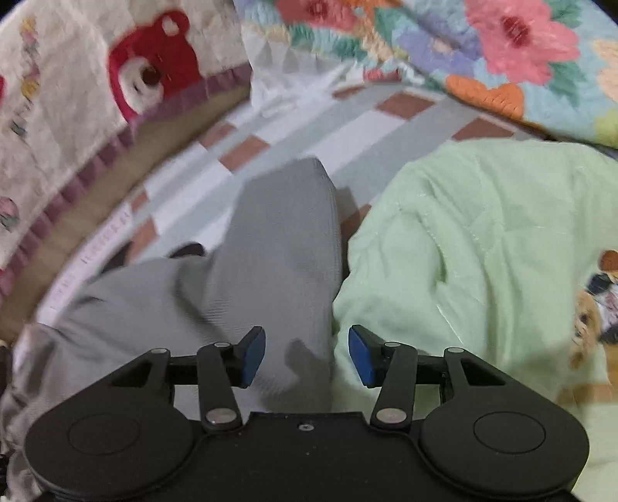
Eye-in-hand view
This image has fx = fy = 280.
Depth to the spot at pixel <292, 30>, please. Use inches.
15.1 in
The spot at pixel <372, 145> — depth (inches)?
11.5 in
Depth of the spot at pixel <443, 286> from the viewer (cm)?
12.4 cm
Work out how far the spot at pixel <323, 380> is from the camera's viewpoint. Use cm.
13.8 cm
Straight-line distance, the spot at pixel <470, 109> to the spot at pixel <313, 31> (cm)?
30.8 cm
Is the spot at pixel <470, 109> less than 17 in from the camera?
Yes
